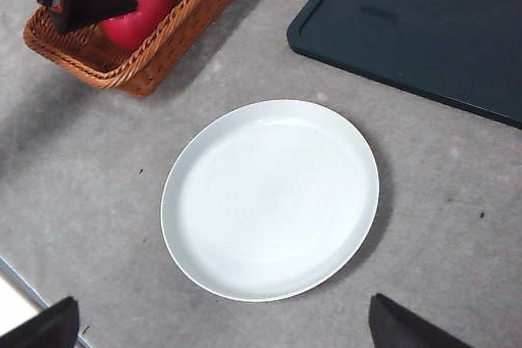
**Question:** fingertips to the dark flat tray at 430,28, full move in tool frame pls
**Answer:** right by 18.3 cm, then up by 6.6 cm, then forward by 33.4 cm

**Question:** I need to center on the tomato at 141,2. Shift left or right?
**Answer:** left

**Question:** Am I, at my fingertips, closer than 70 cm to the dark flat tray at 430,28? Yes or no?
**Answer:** yes

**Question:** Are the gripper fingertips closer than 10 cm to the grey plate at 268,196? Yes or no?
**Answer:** no

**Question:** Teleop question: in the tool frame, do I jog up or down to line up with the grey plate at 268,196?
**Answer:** down

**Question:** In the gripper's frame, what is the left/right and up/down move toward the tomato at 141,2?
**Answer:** left by 8.3 cm, then up by 8.9 cm

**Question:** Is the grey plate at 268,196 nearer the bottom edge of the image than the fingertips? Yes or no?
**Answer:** no

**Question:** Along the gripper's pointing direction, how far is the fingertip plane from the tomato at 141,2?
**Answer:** approx. 39.9 cm

